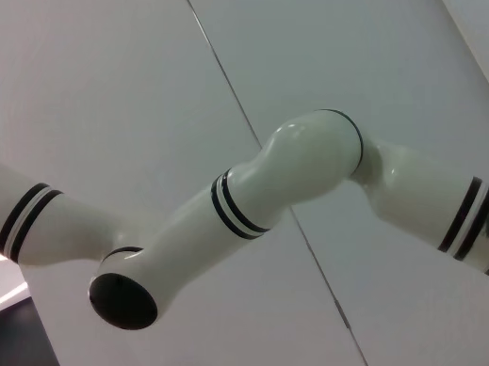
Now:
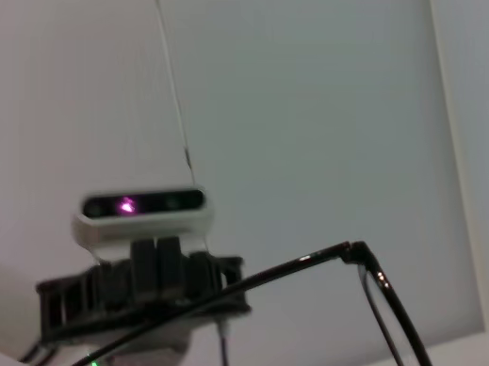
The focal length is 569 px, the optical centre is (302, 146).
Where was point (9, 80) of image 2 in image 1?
[152, 200]
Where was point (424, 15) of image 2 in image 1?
[470, 46]
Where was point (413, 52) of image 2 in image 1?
[471, 79]
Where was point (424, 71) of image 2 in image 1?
[487, 93]
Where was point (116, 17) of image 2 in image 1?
[219, 127]
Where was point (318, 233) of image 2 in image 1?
[439, 261]
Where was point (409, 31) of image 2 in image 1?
[461, 63]
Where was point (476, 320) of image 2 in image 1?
out of view
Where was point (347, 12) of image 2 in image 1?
[402, 65]
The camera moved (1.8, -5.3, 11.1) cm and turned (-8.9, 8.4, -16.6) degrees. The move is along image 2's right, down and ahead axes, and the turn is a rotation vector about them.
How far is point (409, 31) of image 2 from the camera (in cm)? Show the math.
Match in image 1: (461, 63)
Lens distortion: small
Corrected for the turn = (461, 63) rotated by (8.9, -8.4, 16.6) degrees = (408, 13)
Shift in y = 13 - 31 = -18 px
Pixels from centre = 13 - 146 = -133 px
Depth = (focal length * move down - pixels from centre * move ahead) / shift = (569 * (-5.3) - (-133) * 11.1) / (-18) = (-3015.7 - (-1476.3)) / (-18) = -1539.4 / (-18) = 85.5 cm
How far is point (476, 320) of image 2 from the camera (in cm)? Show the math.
Match in image 1: out of view, so can't triangulate
Depth ≈ 88.8 cm
